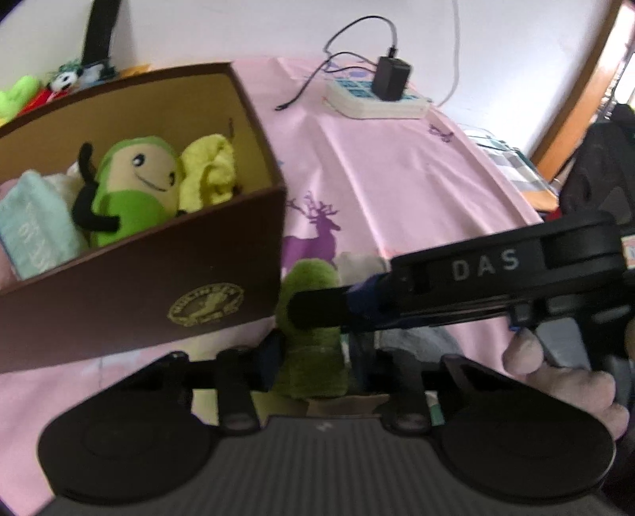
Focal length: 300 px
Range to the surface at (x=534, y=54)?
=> Around 64.9 cm.
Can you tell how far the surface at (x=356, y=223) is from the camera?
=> Approximately 27.2 cm.
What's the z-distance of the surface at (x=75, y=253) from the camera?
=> It's 12.5 cm away.
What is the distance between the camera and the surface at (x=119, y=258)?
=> Estimated at 8.9 cm.
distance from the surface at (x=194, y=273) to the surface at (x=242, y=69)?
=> About 52.8 cm apart.
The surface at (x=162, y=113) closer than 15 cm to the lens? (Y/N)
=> N
